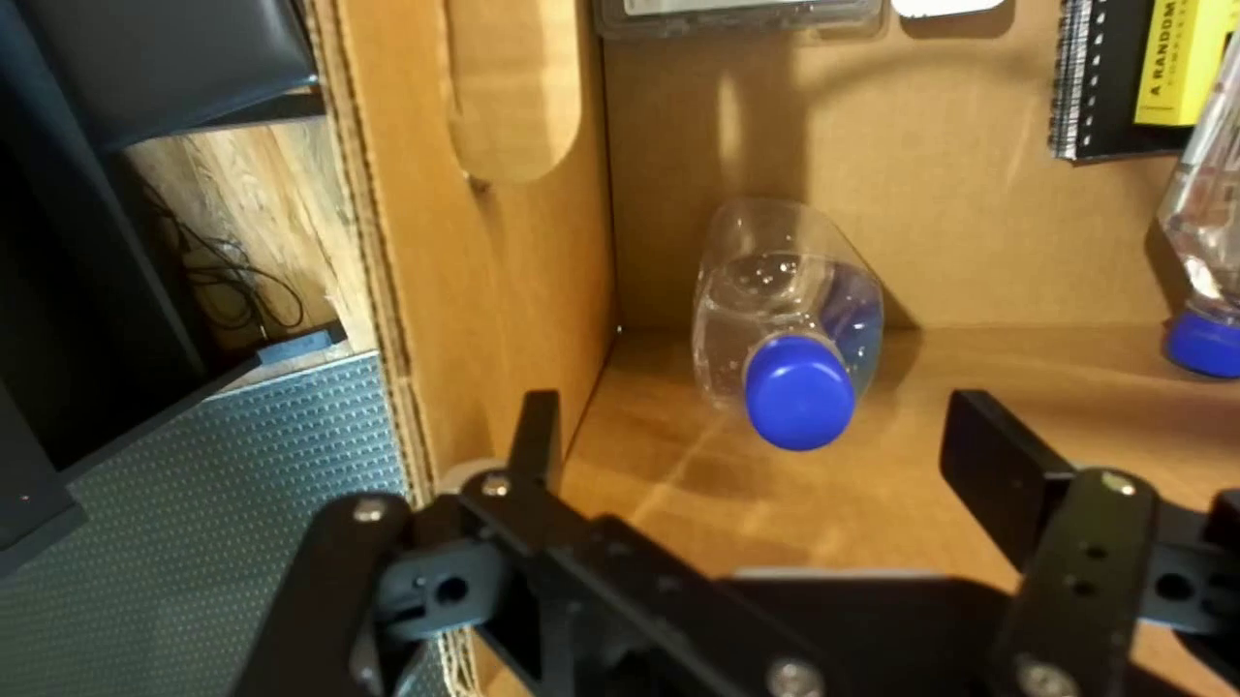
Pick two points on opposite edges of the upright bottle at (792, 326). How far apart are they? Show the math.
Physical size ~ 7.1 cm
Edge pixels: (693, 303), (880, 347)
Apparent size = sqrt((880 - 693)**2 + (347 - 303)**2) = 192 px
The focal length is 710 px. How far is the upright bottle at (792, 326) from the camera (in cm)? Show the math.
Distance from the camera = focal length * physical size / apparent size = 710 * 7.1 / 192 = 26.3 cm
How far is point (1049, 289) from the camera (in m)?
0.36
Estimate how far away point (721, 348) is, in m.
0.27
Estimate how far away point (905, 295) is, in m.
0.37
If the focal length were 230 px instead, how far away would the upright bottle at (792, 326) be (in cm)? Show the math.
Distance from the camera = focal length * physical size / apparent size = 230 * 7.1 / 192 = 8.5 cm
